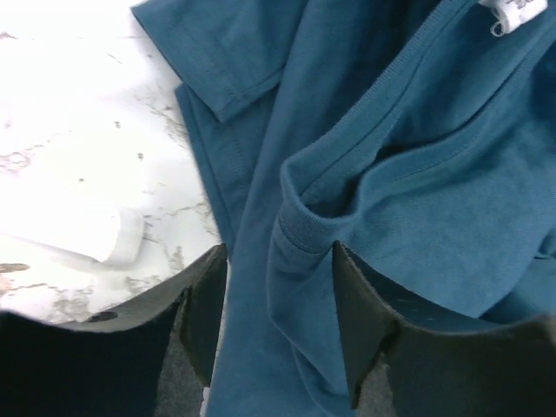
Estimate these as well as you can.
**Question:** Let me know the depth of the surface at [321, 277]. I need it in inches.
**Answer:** 6.2 inches

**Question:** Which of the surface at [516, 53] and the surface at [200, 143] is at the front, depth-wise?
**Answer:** the surface at [516, 53]

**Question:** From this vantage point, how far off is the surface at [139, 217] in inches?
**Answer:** 7.6 inches

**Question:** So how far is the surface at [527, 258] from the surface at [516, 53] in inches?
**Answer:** 3.7 inches

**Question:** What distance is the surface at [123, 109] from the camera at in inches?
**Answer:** 7.9 inches

